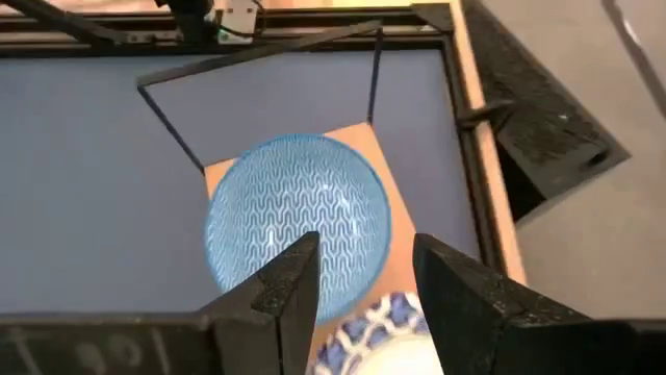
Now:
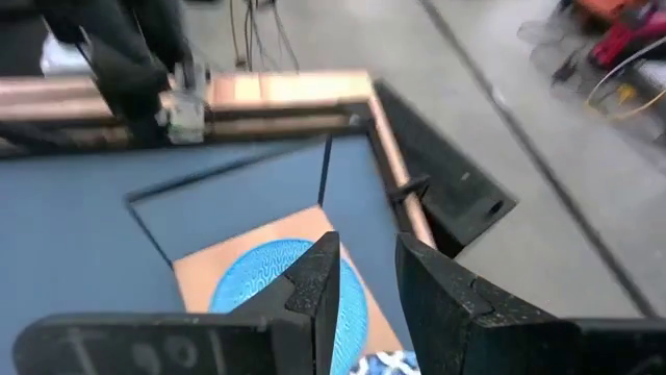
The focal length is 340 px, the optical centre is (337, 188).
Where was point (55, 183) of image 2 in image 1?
[114, 83]
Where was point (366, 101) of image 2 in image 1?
[446, 6]
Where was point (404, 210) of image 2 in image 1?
[472, 140]
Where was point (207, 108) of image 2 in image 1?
[260, 9]
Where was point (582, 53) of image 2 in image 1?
out of view
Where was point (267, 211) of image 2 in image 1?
[313, 127]
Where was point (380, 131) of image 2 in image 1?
[457, 45]
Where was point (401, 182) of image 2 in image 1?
[474, 106]
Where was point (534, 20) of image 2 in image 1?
out of view
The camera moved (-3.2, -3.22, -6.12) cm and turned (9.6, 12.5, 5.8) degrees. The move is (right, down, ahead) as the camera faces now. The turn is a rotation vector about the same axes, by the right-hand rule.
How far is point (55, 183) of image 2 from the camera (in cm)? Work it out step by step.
In image 1: (114, 83)
Lens distortion: small
With the camera's turn undone = (114, 83) rotated by (-9.6, -12.5, -5.8) degrees = (-10, 159)
Shift in x = -10 - 55 = -65 px
Pixels from centre = -10 - 337 = -347 px
Depth = (focal length * move right - pixels from centre * move ahead) / shift = (340 * (-3.2) - (-347) * (-6.12)) / (-65) = (-1088 - 2123.64) / (-65) = -3211.64 / (-65) = 49.4 cm
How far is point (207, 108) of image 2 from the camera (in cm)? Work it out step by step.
In image 1: (260, 9)
Lens distortion: small
With the camera's turn undone = (260, 9) rotated by (-9.6, -12.5, -5.8) degrees = (170, 78)
Shift in x = 170 - 207 = -37 px
Pixels from centre = 170 - 337 = -167 px
Depth = (focal length * move right - pixels from centre * move ahead) / shift = (340 * (-3.2) - (-167) * (-6.12)) / (-37) = (-1088 - 1022.04) / (-37) = -2110.04 / (-37) = 57.0 cm
